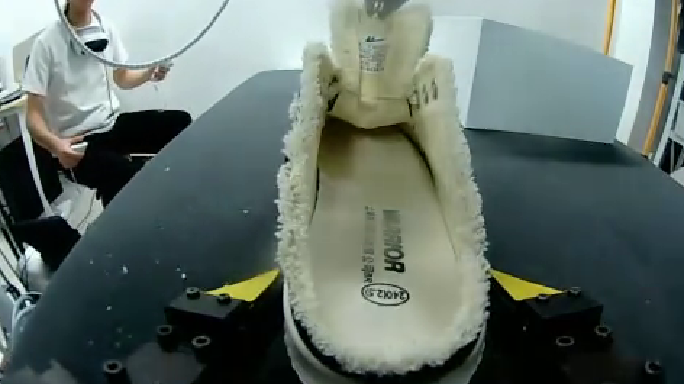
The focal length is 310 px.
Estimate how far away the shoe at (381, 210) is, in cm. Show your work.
Actual size: about 7.1 cm
Endpoints: (280, 210), (480, 210)
Size in the image = 480 - 280 = 200 px
Depth = focal length * actual size / size in the image = 310 * 7.1 / 200 = 11.0 cm
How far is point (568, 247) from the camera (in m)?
0.179
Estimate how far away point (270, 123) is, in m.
0.335
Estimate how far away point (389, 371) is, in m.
0.071
